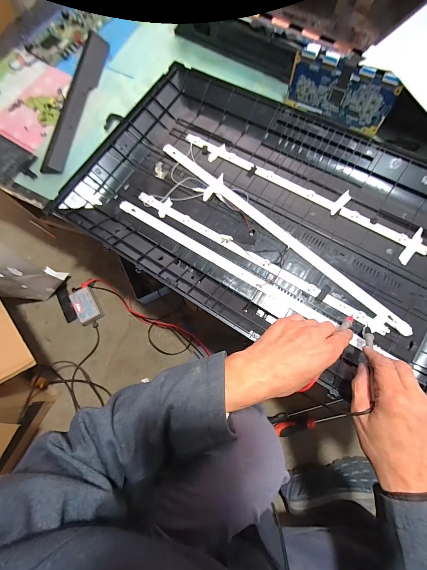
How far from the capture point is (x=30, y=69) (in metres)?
0.631

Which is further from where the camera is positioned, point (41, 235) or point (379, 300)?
point (41, 235)

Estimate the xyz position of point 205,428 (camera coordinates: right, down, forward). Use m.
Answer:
(-0.008, 0.141, 0.259)

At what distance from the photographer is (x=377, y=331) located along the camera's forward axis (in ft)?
1.359

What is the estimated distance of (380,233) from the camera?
45.5cm

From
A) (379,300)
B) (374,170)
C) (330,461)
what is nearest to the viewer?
(379,300)

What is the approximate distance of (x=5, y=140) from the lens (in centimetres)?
58.3

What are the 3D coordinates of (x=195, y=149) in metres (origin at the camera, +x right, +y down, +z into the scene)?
(-0.036, -0.277, 0.539)

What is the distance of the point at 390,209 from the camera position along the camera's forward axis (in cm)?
46.7

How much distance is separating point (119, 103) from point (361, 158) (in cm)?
51.8

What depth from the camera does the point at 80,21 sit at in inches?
25.62

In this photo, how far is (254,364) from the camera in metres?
0.304

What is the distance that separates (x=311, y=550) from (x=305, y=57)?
0.828 metres

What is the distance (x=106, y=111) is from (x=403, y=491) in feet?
2.597

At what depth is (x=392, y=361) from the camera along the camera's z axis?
0.316 metres

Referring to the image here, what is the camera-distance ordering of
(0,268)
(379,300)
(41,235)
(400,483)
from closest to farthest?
(400,483), (379,300), (0,268), (41,235)

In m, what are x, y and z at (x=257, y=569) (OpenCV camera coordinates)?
(0.048, 0.311, 0.288)

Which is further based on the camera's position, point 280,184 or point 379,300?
point 280,184

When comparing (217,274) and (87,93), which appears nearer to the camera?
(217,274)

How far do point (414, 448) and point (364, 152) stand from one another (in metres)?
0.457

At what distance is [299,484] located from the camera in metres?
0.581

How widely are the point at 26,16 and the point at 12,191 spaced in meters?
0.536

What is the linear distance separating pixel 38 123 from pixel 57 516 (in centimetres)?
70.6
